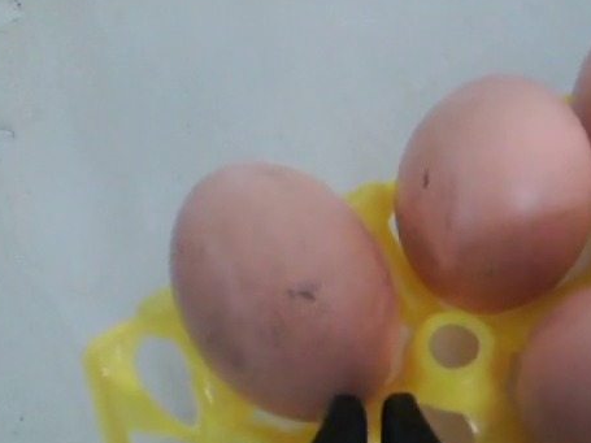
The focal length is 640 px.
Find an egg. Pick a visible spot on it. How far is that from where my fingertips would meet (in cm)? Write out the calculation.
Where the fingertips would meet: pixel (373, 439), depth ≈ 12.0 cm
Egg: pixel (281, 290), depth ≈ 11.3 cm
Forward = object depth − fingertip depth = 11.3 − 12.0 = -0.7 cm
Right of the fingertips ≈ -1.6 cm
Down from the fingertips ≈ -2.8 cm
Total distance = √(forward² + right² + down²) = √((-0.7)² + (-1.6)² + (-2.8)²) = 3.3 cm
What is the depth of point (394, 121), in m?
0.22
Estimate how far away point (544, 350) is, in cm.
10.6
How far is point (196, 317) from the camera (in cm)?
12.1
